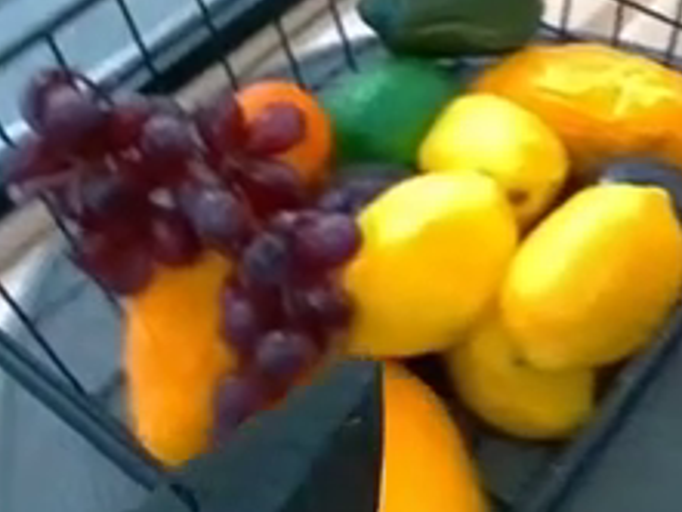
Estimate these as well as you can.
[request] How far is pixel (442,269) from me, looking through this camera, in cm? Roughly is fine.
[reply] That's 31 centimetres.
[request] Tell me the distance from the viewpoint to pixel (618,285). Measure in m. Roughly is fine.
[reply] The depth is 0.29 metres.
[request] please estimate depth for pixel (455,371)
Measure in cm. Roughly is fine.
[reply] Estimated at 33 centimetres.
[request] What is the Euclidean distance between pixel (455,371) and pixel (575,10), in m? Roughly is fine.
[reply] They're about 0.23 metres apart.
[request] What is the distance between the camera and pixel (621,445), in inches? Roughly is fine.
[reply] Approximately 14 inches.
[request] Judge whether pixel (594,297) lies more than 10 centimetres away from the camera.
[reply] yes
